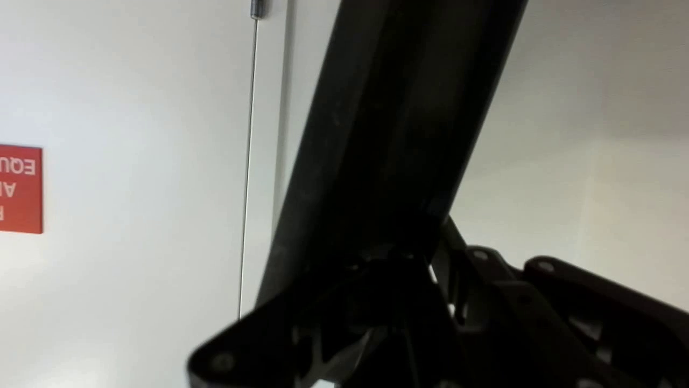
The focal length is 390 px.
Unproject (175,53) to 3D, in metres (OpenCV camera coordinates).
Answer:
(-0.283, -0.235, 0.649)

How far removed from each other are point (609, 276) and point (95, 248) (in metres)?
0.870

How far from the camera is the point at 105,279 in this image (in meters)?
0.693

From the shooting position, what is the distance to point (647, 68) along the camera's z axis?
1.965ft

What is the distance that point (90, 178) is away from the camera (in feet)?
2.206

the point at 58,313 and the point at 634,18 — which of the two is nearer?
the point at 634,18

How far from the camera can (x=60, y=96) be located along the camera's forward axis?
65.7cm

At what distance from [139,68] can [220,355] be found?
0.694 meters

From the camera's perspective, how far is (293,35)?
2.112 feet

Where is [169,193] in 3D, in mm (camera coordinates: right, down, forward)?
(-303, -4, 674)

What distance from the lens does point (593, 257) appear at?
0.648 metres

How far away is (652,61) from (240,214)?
0.687m

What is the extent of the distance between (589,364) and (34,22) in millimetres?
854

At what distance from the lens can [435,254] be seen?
0.152 metres

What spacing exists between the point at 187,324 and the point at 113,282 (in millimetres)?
147

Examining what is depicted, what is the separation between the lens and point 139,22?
0.644 meters

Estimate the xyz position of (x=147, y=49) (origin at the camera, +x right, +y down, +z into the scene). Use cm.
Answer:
(-32.9, -24.0, 64.9)

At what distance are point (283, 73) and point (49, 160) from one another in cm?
42.4

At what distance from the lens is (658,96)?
601 mm
